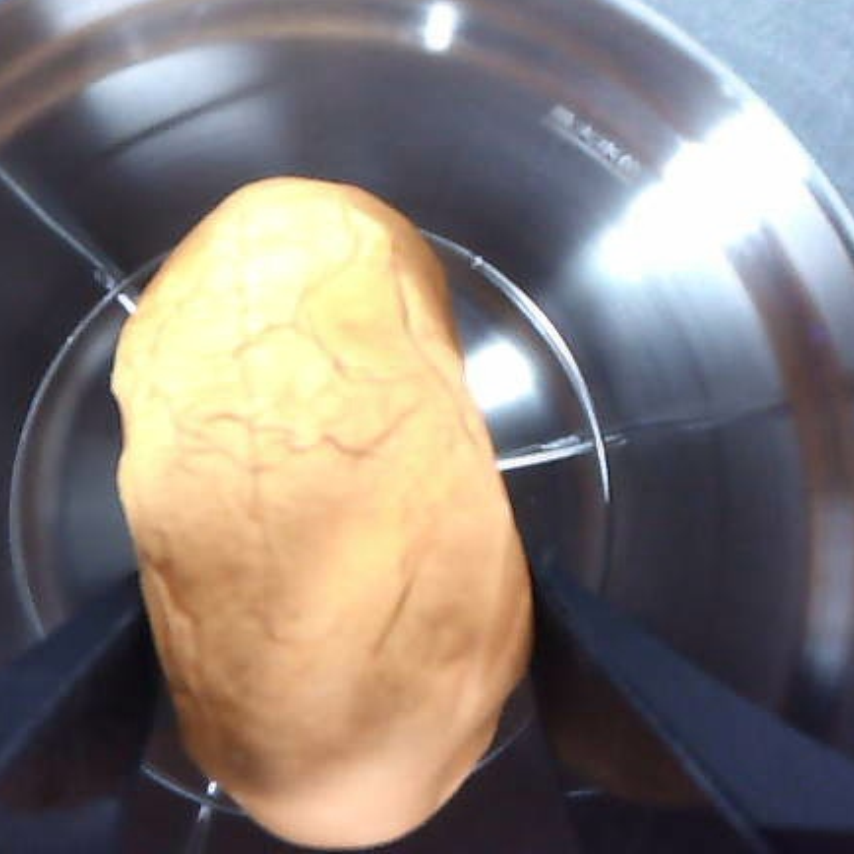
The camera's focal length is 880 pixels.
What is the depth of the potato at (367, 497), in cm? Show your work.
Physical size ≈ 3.9 cm
Endpoints: (141, 563), (492, 462)
Size in the image = sqrt((492 - 141)^2 + (563 - 462)^2) = 365 px
Depth = focal length * physical size / size in the image = 880 * 3.9 / 365 = 9.4 cm
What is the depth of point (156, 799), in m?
0.164
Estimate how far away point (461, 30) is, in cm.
12.6
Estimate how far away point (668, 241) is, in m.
0.135
